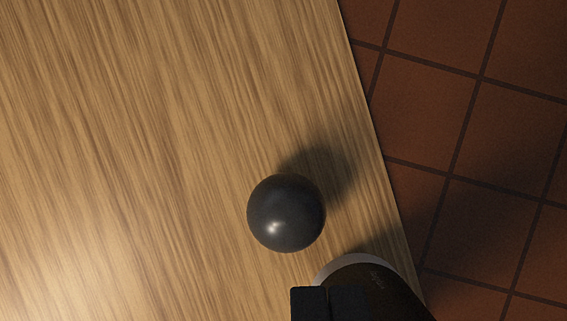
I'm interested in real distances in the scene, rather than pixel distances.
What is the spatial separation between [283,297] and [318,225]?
6.2 cm

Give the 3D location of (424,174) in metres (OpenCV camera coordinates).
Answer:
(0.078, 0.008, 0.219)

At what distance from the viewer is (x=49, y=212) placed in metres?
0.21

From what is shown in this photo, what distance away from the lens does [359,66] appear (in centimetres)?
21.3

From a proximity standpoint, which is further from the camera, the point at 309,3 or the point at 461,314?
the point at 461,314

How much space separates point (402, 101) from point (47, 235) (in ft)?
0.68

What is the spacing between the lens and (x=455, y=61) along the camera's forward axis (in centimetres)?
21.3

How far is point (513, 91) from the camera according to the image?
21.6cm

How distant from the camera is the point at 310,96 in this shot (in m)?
0.21

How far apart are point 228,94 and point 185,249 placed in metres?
0.09

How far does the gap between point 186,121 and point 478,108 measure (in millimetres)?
159

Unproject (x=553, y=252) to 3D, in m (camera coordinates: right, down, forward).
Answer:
(0.154, 0.052, 0.225)

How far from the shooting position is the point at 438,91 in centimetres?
21.5

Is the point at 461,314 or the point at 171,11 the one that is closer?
the point at 171,11

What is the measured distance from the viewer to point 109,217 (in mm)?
216

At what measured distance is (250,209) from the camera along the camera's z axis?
18.7cm
